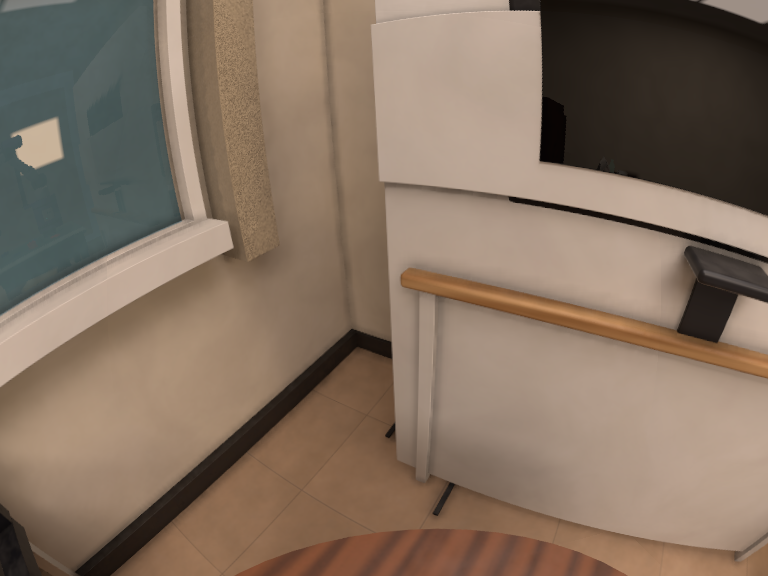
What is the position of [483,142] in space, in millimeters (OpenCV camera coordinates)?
(173, -253, 561)

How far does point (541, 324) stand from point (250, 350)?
3.436ft

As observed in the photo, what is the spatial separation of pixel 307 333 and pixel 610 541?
59.68 inches

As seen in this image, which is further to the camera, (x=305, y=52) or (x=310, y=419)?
(x=310, y=419)

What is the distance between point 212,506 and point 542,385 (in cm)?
122.3

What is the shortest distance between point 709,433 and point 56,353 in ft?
5.368

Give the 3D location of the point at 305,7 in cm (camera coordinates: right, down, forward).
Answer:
(-30.6, -109.3, 104.7)

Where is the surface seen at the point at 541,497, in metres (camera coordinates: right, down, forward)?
(0.502, 0.667, 0.909)

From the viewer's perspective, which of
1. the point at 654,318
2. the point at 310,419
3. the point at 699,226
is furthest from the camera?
the point at 310,419

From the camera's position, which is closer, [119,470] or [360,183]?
[119,470]

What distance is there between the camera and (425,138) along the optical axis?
613 millimetres

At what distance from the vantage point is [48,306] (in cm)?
52.0

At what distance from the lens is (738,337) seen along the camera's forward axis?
43.4 cm

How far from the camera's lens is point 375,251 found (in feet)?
5.137

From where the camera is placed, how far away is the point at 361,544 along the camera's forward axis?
40.0 centimetres

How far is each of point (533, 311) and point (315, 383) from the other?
124.5 centimetres

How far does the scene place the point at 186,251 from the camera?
31.24 inches

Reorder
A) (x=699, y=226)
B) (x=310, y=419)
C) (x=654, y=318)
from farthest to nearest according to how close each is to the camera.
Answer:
1. (x=310, y=419)
2. (x=654, y=318)
3. (x=699, y=226)

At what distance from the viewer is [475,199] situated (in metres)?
0.639

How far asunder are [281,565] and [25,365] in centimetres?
65.5

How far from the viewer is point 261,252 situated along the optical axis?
1.046 m

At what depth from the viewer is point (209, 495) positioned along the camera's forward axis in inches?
42.97

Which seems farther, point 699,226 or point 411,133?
point 411,133
